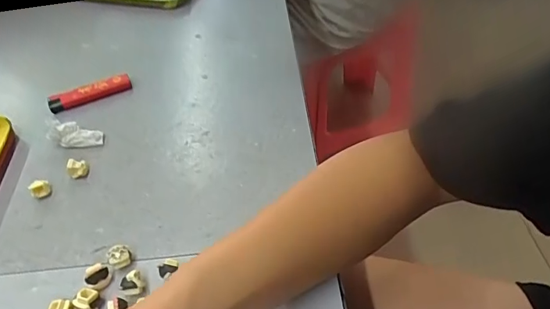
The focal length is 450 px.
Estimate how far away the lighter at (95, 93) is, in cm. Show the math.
Endpoints: (48, 106), (130, 79)
Real span ≈ 8.4 cm
Span in the image = sqrt((130 - 48)^2 + (106 - 79)^2) = 86 px
Depth = focal length * real span / span in the image = 450 * 8.4 / 86 = 44.0 cm
